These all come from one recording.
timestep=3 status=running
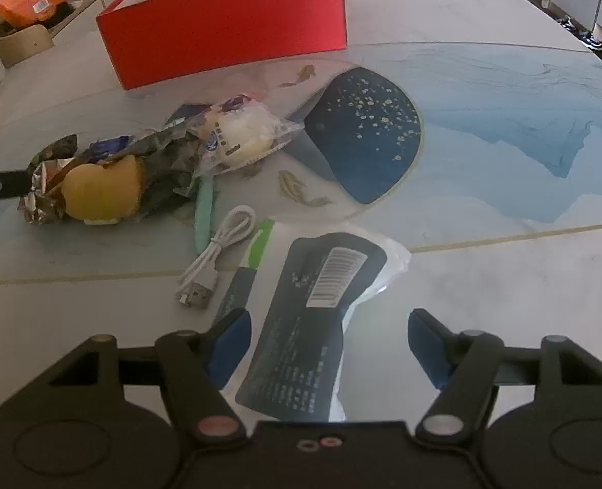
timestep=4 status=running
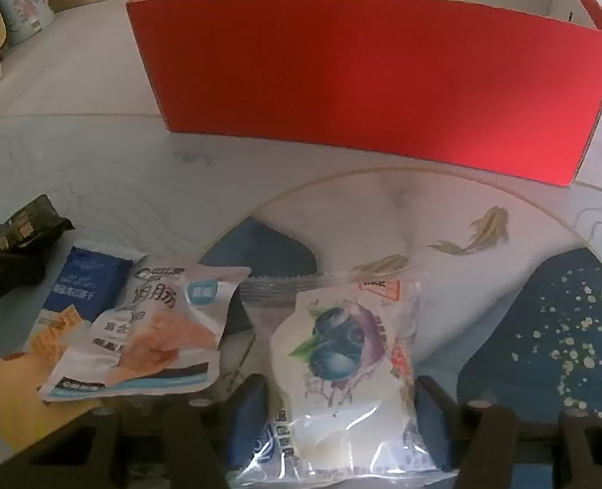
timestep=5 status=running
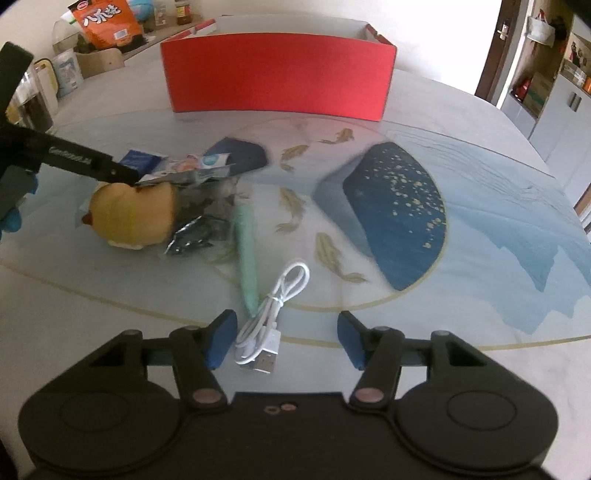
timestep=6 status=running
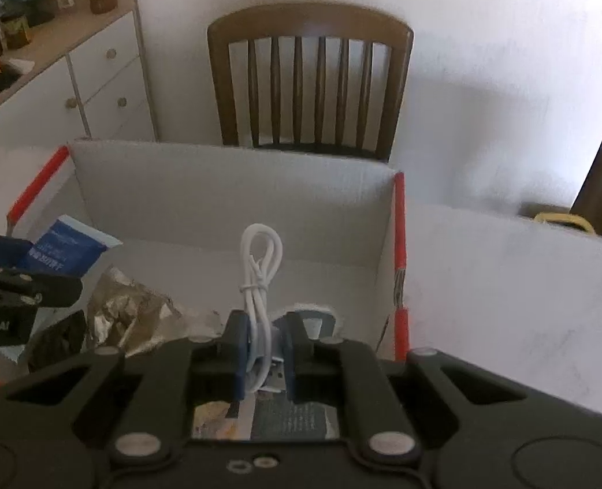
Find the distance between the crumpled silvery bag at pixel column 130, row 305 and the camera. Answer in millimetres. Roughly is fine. 291 millimetres
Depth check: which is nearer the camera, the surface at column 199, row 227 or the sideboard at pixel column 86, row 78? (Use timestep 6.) The surface at column 199, row 227
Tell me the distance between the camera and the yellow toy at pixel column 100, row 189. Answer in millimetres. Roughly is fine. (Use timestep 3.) 253 millimetres
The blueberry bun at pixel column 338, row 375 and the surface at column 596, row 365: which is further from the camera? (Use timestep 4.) The surface at column 596, row 365
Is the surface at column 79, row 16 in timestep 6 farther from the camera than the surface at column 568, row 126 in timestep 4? Yes
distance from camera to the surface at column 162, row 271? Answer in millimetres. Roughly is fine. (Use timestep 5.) 185 millimetres
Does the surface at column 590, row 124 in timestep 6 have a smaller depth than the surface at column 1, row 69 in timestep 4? No
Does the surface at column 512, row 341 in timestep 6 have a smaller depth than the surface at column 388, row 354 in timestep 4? No
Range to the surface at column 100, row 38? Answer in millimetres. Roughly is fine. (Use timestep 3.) 578 millimetres
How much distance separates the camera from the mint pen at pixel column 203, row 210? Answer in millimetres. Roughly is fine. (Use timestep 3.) 268 millimetres
